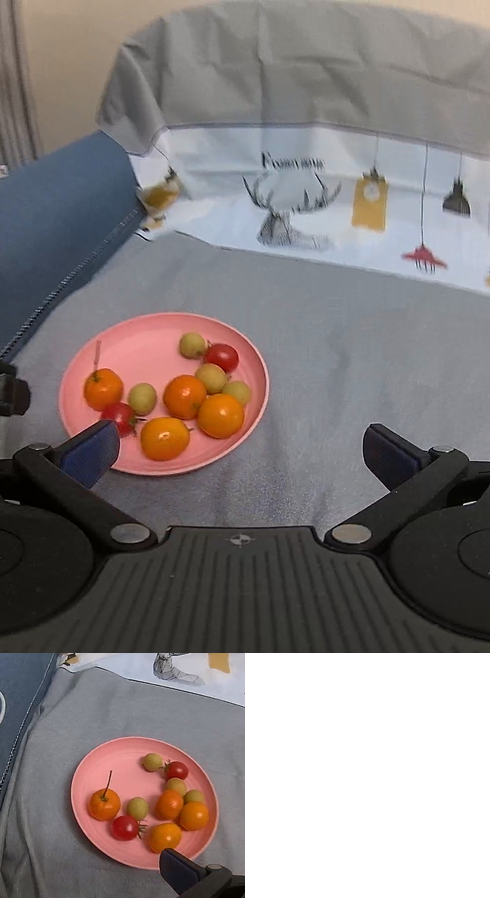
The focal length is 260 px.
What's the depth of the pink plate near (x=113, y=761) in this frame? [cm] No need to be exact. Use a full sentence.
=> Measured from the camera, the pink plate near (x=113, y=761) is 37 centimeters away.
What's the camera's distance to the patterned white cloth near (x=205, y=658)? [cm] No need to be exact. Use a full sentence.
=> The camera depth at the patterned white cloth near (x=205, y=658) is 60 centimeters.
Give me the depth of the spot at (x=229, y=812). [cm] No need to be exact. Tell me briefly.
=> The spot at (x=229, y=812) sits 36 centimeters from the camera.
